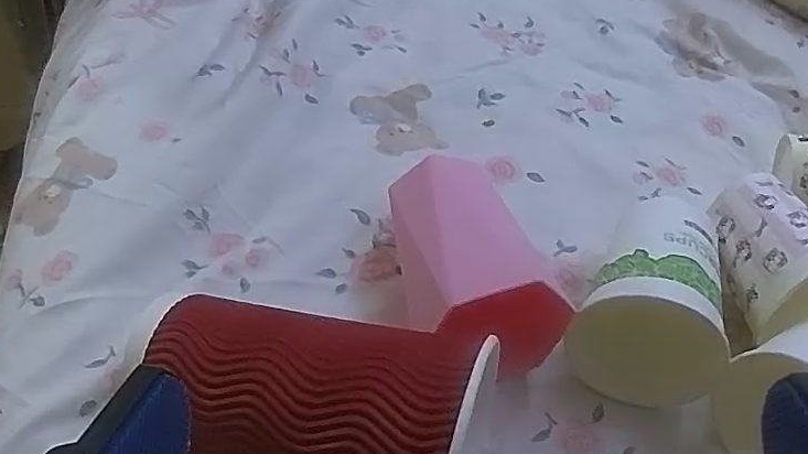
Prompt: Which of the red ribbed cup seen at [344, 420] or the pink cup seen at [472, 271] could be slid left, as the camera sees it, without getting any closer to the other?
Response: the red ribbed cup

Prompt: If this image were a map with north pointing down, which of the red ribbed cup seen at [344, 420] or the pink cup seen at [472, 271] would lie further north?
Response: the red ribbed cup

Prompt: If the aim is to nudge the red ribbed cup seen at [344, 420] so it ends up nearer the pink cup seen at [472, 271], should the gripper contact the red ribbed cup seen at [344, 420] on its right or left side from the camera's perspective?
Response: left

Prompt: If the photo were flipped upside down, which of the pink cup seen at [472, 271] or the red ribbed cup seen at [344, 420] would end up nearer the top edge?
Response: the red ribbed cup

